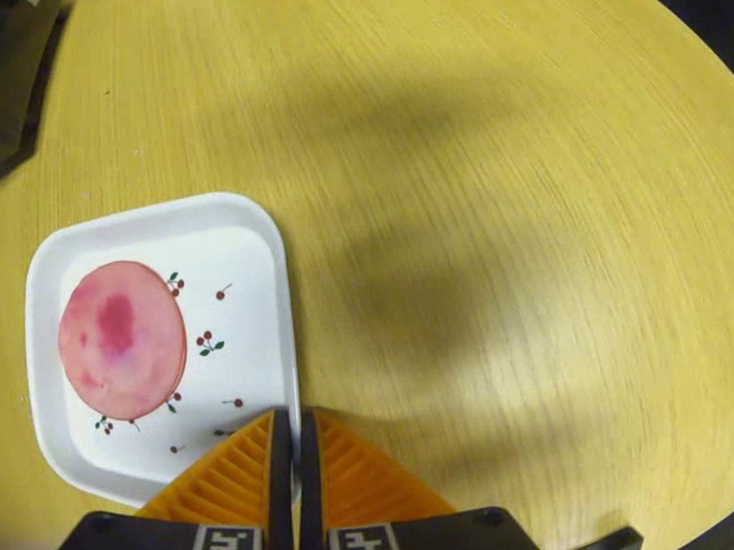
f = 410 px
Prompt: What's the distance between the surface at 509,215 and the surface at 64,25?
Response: ~448 mm.

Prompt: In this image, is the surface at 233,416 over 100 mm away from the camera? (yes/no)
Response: Yes.

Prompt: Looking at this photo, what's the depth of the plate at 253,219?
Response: ~164 mm.

